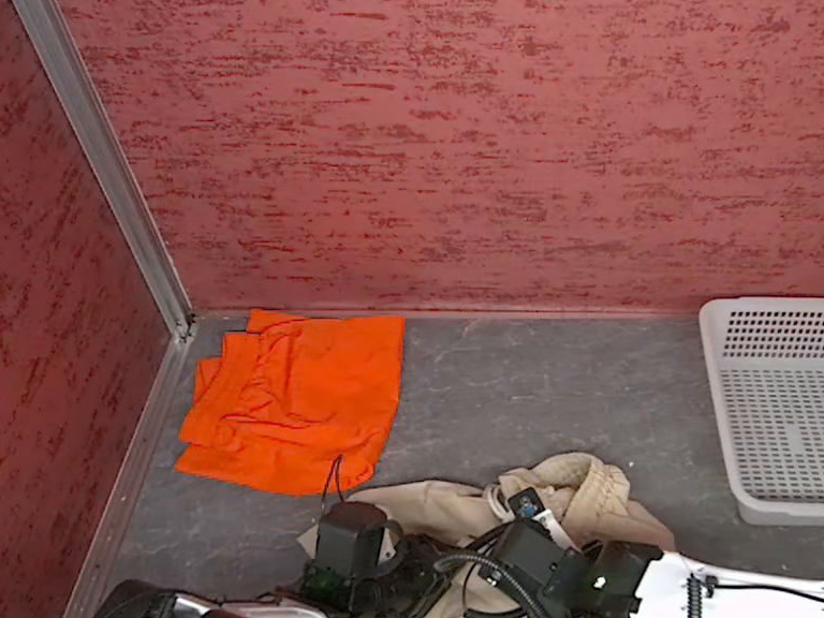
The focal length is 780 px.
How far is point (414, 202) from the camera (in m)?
1.102
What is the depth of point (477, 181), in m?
1.074
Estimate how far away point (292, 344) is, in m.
1.146
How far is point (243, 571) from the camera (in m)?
0.958
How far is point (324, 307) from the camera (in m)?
1.271
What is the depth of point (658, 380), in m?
1.166
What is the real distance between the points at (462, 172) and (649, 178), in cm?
25.7
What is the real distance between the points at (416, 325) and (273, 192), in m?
0.290
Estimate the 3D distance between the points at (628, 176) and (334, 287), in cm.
49.2
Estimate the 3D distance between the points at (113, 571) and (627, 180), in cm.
84.7
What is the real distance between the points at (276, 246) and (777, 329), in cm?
75.8
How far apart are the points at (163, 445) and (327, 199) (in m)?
0.415
